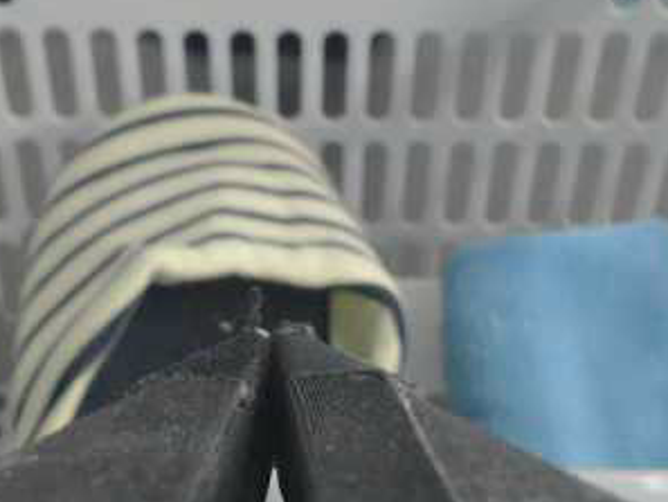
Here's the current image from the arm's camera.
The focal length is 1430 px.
The depth of the blue cloth at (583, 343) is seventeen inches.
Along the camera's viewing axis, the spot at (608, 244) is eighteen inches out.
The spot at (502, 280) appears at a camera distance of seventeen inches.
From where the picture was taken, the spot at (563, 356) is about sixteen inches away.
The distance from the camera to the spot at (606, 442) is sixteen inches.
